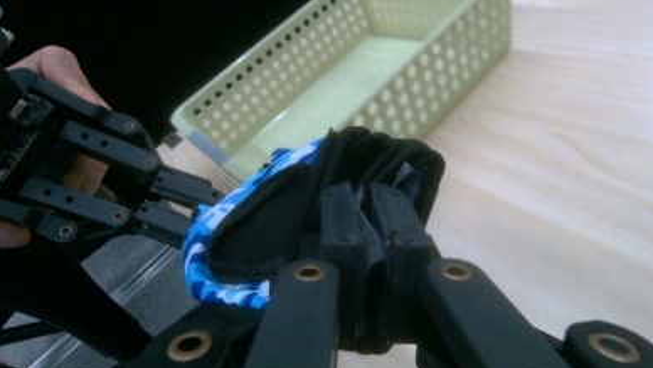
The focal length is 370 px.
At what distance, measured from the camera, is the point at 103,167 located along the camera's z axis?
213mm

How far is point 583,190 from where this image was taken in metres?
0.24

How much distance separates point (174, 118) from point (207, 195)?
0.23 m

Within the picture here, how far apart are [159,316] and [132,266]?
365mm

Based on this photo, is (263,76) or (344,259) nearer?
(344,259)

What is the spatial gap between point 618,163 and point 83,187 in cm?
33.1

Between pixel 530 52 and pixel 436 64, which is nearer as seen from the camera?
pixel 436 64

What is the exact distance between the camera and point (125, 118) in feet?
0.61

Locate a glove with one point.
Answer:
(260,217)

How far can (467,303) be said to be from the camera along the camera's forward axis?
6.0cm

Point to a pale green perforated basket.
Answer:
(391,63)

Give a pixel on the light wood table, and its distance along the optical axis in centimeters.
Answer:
(576, 170), 24.8 centimeters

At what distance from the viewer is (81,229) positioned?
16.6cm

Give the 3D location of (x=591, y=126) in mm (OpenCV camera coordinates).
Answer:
(193, -42, 265)

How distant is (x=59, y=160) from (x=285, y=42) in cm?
29.6

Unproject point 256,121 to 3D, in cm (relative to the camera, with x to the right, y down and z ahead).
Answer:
(-8.4, -7.4, 43.8)

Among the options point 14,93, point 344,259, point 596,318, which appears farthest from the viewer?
point 596,318

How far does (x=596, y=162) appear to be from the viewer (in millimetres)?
246

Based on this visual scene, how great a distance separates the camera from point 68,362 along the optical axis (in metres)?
1.27

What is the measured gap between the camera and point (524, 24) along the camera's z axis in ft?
1.23
